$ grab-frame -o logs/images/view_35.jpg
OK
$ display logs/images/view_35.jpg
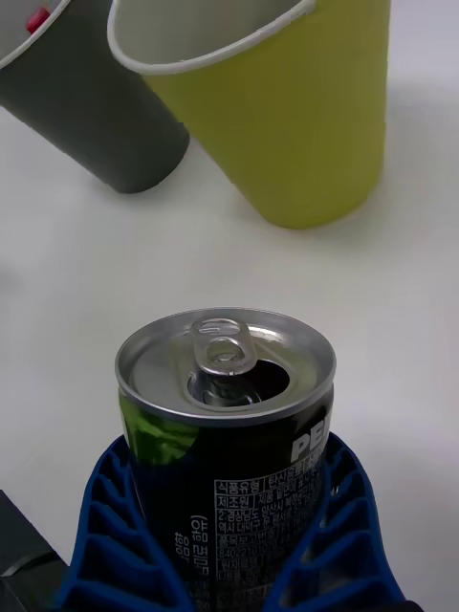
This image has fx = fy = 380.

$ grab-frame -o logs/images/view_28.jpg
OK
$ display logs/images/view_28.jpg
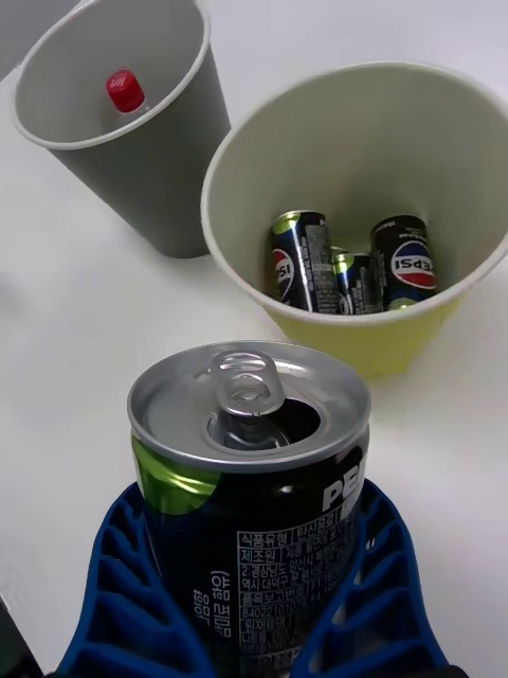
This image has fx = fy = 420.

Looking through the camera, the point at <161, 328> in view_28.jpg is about 52.9 cm away.
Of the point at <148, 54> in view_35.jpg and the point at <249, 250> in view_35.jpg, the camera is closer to the point at <148, 54> in view_35.jpg.
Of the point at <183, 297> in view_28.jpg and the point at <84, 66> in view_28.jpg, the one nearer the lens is the point at <84, 66> in view_28.jpg.
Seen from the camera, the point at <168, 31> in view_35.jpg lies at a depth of 33.5 cm.
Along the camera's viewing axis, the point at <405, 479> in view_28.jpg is 39.7 cm out.
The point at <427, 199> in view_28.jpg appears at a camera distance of 36.6 cm.
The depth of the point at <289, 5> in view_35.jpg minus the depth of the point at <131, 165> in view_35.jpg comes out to -14.9 cm.
